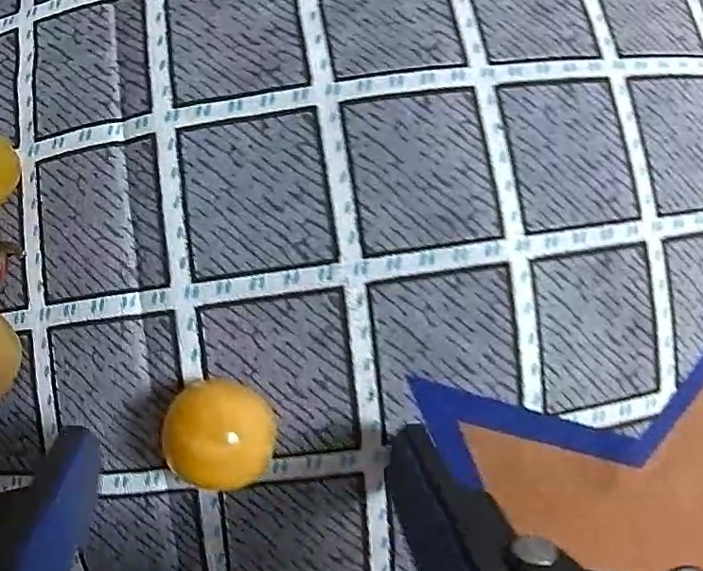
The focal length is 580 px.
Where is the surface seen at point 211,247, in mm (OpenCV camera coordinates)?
(-32, -9, 131)

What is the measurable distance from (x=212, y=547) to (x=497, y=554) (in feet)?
0.25

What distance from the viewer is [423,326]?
5.21 inches

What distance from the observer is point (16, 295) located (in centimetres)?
12.9

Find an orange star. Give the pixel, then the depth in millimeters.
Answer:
(635, 495), 131 millimeters

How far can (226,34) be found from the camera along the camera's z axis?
13.4 cm

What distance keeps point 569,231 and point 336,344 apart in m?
0.06

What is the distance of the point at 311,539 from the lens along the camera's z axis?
129 mm

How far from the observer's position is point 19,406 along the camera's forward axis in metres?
0.13

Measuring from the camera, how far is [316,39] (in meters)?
0.14

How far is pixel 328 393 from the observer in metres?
0.13

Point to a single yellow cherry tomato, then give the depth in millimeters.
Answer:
(219, 433), 111 millimeters

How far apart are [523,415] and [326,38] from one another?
102 mm

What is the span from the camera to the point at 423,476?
0.322 ft

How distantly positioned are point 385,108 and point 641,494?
0.384ft

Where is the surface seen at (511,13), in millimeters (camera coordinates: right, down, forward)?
(44, -70, 137)
